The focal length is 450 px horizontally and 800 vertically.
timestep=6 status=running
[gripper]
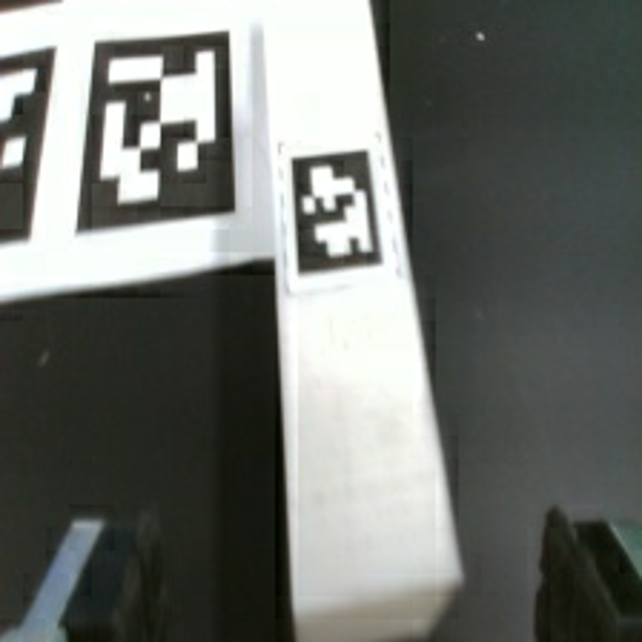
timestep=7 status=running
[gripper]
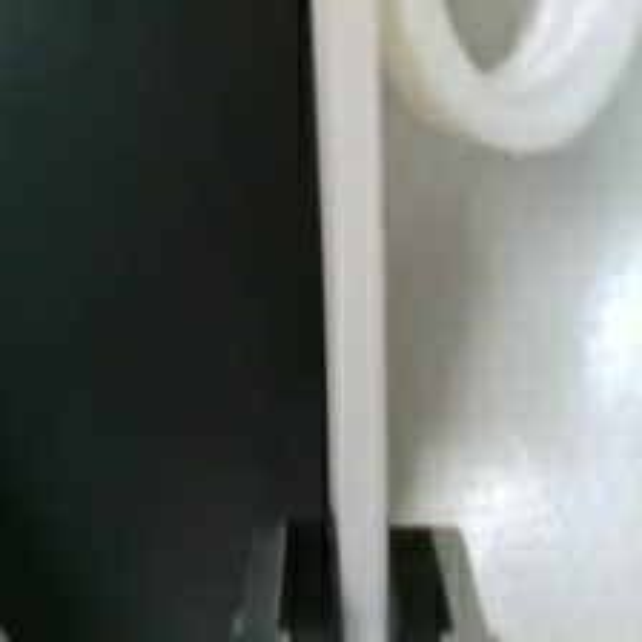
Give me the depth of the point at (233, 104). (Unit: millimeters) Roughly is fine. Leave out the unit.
100
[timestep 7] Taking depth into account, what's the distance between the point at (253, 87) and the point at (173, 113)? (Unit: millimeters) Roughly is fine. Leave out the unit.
18
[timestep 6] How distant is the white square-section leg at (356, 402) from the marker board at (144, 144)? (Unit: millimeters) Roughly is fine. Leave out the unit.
98
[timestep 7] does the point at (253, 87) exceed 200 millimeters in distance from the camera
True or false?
false
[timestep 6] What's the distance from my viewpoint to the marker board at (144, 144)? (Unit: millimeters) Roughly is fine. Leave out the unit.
150
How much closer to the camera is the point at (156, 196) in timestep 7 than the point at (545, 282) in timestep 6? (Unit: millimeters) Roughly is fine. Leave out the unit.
39
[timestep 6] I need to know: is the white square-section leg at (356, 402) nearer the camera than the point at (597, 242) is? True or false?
true
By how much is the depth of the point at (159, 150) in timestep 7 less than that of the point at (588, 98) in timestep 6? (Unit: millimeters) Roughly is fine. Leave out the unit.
65
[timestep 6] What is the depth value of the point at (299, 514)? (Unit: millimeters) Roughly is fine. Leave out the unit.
84
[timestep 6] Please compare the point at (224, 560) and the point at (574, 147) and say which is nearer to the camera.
point at (224, 560)
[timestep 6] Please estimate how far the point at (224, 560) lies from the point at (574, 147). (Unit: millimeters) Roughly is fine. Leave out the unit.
138
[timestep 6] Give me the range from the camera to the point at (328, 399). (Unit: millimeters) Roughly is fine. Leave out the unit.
92
